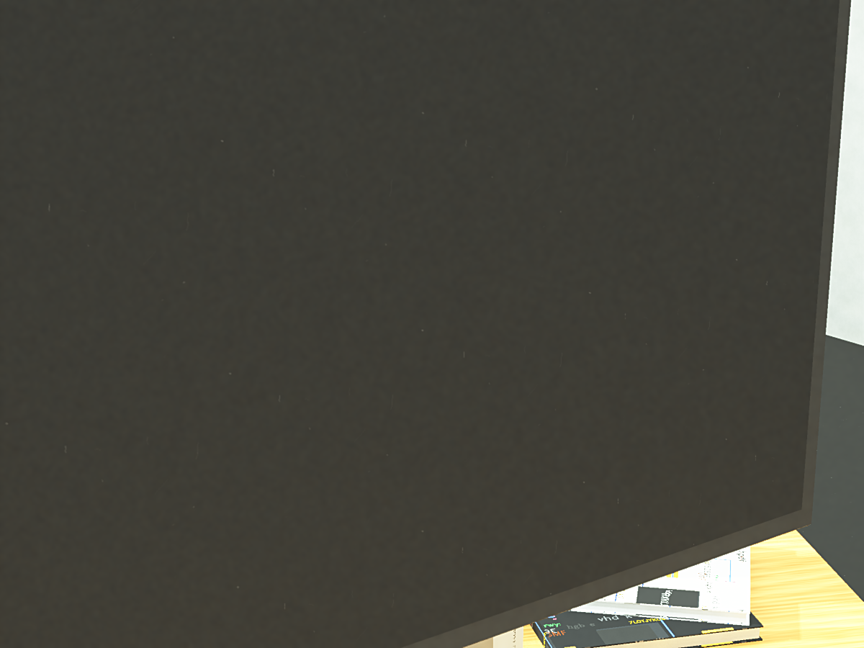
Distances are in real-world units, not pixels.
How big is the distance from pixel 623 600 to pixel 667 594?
0.030 m

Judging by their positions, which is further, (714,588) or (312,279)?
(714,588)

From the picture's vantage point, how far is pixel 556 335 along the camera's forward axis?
787 mm

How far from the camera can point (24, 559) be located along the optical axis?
2.151 feet

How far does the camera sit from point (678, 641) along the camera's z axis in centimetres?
108.4

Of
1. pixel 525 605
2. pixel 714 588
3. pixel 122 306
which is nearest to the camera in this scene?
pixel 122 306

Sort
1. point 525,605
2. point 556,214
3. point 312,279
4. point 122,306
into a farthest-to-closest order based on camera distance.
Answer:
point 525,605 → point 556,214 → point 312,279 → point 122,306

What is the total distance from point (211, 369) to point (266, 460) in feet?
0.164

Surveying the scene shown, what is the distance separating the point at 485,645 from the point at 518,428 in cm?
24.3

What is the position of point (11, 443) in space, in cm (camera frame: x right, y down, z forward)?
(-15.4, 4.4, 64.0)

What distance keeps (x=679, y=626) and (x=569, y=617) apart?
0.068m

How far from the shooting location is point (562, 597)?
0.834m

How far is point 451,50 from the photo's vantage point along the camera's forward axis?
0.712 meters

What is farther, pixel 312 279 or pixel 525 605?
pixel 525 605

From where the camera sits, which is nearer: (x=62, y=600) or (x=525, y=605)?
(x=62, y=600)

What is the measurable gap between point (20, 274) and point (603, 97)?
27.6cm

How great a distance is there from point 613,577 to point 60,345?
1.076 ft

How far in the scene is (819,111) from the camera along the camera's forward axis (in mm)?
852

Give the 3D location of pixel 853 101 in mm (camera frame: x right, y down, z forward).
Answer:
(1031, -543, 4286)

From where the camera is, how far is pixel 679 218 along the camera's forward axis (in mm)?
814

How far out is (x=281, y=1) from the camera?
25.97 inches

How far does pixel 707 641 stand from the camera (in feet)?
3.574

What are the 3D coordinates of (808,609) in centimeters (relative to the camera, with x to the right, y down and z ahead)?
(24.4, 18.5, 113.7)
